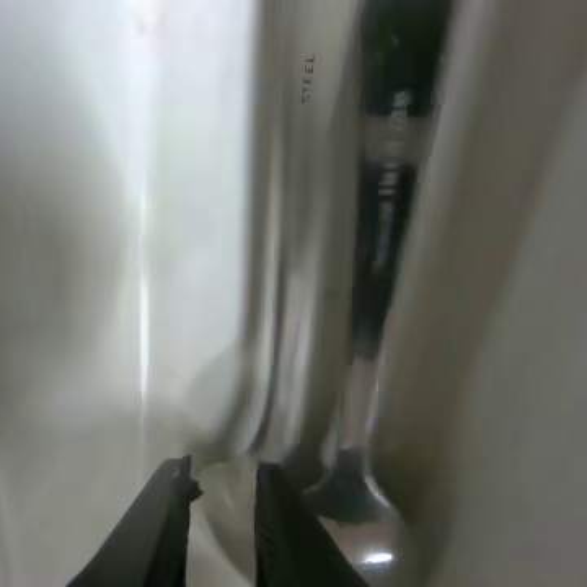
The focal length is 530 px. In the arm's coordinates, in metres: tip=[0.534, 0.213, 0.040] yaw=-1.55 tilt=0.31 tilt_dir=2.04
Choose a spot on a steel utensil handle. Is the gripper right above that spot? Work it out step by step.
Steel utensil handle: pixel (295, 196)
Where the gripper would land: (259, 362)
Gap right in the picture ≈ 0.004 m
Gap up in the picture ≈ 0.041 m
Picture right, in the arm's axes = (cos(yaw), sin(yaw)) = (cos(-1.55), sin(-1.55)) = (0.021, -1.000)
Picture up, in the arm's axes = (-sin(yaw), cos(yaw)) = (1.000, 0.021)
Move = gap right × picture right + gap up × picture up = 0.004 × (0.021, -1.000) + 0.041 × (1.000, 0.021) = (0.041, -0.003) m
New position = tip + move = (0.534, 0.213) + (0.041, -0.003) = (0.575, 0.210) m
Distance to move = √(0.041² + (-0.003)²) = 0.041 m
Lined up (within 0.02 m)? 0.041 ≥ 0.02, so no
